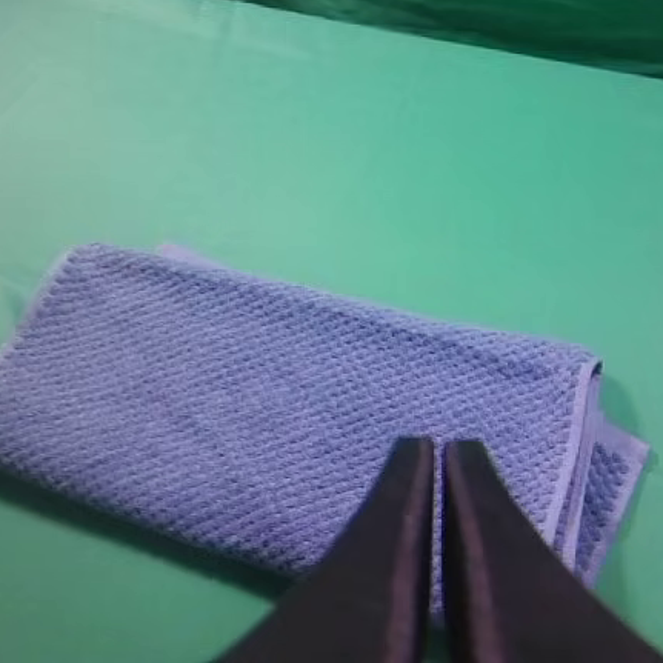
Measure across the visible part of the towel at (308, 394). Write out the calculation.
Real span ≈ 18.1 cm
Edges: (267, 567), (332, 296)
Apparent span = √((332 - 267)² + (567 - 296)²) = 279 px
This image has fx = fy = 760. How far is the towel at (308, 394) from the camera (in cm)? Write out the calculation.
Depth = focal length × real span / apparent span = 760 × 18.1 / 279 = 49.3 cm
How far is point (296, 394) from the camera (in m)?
0.50
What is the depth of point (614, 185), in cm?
60.7
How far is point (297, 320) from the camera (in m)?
0.53
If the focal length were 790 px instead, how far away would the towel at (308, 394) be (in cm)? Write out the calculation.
Depth = focal length × real span / apparent span = 790 × 18.1 / 279 = 51.3 cm
